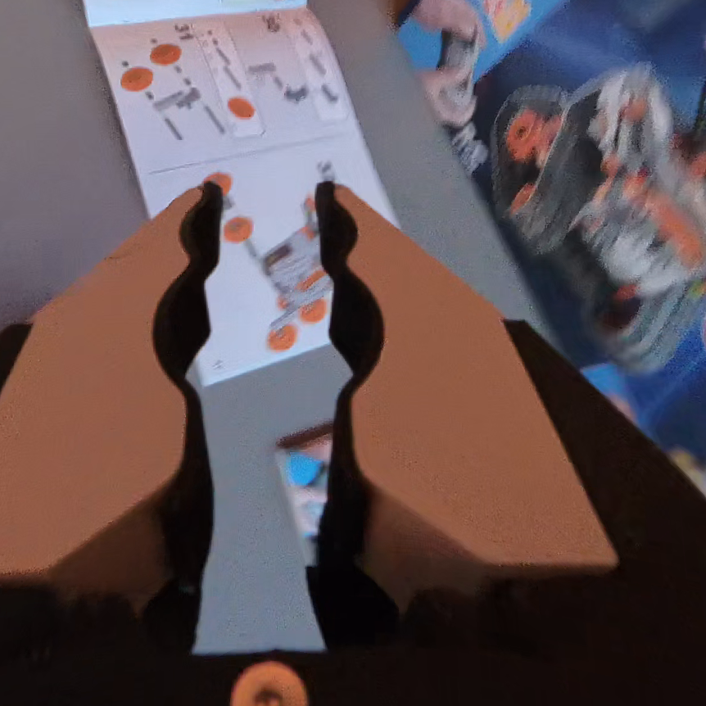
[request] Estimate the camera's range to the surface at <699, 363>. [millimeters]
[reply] 303
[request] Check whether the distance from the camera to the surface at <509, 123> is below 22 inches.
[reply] yep
